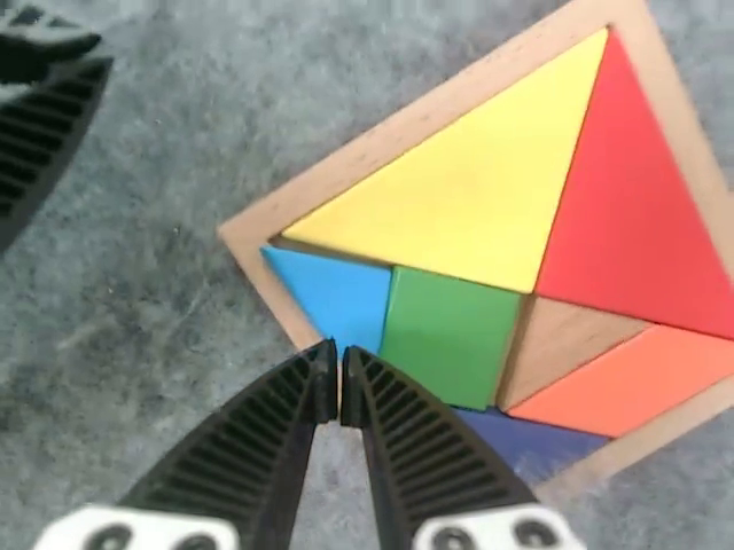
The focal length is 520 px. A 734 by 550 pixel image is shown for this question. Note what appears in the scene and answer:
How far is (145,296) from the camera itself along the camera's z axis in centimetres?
14.3

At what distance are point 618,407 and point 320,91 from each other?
120 mm

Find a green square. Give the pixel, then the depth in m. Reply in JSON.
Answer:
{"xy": [450, 331], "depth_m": 0.142}

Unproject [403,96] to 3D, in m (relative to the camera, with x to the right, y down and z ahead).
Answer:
(0.011, -0.045, 0.138)

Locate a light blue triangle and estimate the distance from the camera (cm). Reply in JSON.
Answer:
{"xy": [332, 295], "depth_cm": 13.7}

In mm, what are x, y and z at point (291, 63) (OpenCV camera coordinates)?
(-18, -53, 135)

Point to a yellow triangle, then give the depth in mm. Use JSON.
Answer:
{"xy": [460, 201], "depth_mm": 136}

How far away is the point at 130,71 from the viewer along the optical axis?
0.13 meters

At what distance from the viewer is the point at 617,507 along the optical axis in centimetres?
16.5

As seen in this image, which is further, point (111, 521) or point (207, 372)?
point (207, 372)

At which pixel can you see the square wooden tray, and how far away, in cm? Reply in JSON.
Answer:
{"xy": [244, 222], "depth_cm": 13.3}

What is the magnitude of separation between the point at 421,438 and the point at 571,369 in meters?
0.07

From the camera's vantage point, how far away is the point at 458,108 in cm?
13.2

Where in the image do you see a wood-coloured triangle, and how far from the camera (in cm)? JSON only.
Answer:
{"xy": [563, 344], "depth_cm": 14.5}

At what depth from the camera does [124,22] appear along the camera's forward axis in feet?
0.43

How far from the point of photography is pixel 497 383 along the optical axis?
0.15 m

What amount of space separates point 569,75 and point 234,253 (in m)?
0.10

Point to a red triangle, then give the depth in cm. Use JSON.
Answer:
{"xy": [631, 230], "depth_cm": 13.8}

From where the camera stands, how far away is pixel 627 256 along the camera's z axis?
0.458ft

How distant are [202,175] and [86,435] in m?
0.08

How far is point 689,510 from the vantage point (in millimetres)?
166

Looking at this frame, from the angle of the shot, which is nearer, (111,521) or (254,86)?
(111,521)
